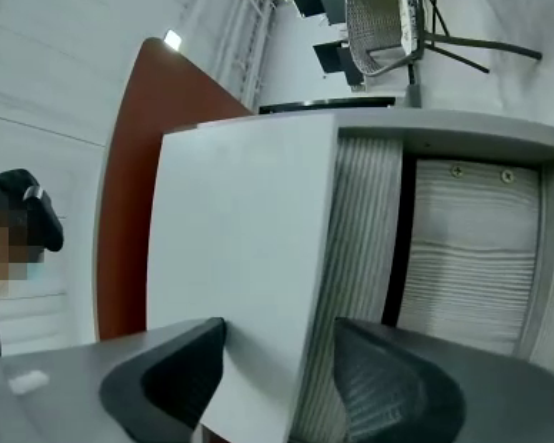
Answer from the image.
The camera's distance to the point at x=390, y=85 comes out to 256.0 centimetres.
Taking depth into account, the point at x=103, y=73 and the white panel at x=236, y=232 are 258.4 centimetres apart.
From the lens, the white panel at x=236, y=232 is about 11.1 centimetres away.
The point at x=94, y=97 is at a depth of 150.4 centimetres.
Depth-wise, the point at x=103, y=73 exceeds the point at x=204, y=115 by 128.2 centimetres.
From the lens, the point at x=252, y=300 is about 10.2 centimetres away.
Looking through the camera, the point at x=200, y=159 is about 12.2 centimetres away.
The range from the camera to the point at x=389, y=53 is 247.9 centimetres.
